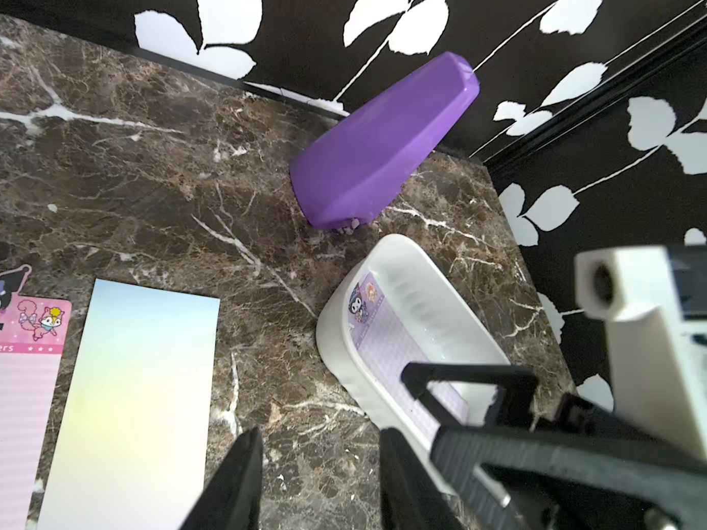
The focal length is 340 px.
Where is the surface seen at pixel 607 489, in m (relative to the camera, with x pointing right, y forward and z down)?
(0.076, 0.117, 0.063)

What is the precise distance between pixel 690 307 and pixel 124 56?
1.468 ft

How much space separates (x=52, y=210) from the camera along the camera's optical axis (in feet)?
0.767

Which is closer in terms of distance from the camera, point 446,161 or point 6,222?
point 6,222

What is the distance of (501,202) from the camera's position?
0.845m

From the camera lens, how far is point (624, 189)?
0.684 meters

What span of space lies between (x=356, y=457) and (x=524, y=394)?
183 millimetres

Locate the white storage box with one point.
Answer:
(341, 343)

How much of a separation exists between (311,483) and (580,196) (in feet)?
2.345

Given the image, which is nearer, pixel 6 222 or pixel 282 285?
pixel 6 222

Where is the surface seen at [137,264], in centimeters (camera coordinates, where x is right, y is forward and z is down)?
(-17.6, 26.1, 0.0)

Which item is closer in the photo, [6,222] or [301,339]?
[6,222]

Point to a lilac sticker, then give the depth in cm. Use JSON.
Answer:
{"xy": [389, 333], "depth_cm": 40.9}

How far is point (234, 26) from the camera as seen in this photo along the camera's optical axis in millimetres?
369

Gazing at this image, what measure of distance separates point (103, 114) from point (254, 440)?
1.069ft

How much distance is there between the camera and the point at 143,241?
0.884 ft

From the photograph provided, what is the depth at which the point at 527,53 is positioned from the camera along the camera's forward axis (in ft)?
1.794

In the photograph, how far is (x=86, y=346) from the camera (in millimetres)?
222

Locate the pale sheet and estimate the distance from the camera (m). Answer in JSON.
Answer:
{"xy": [135, 402], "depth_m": 0.232}

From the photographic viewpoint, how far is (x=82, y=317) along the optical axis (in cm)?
22.7
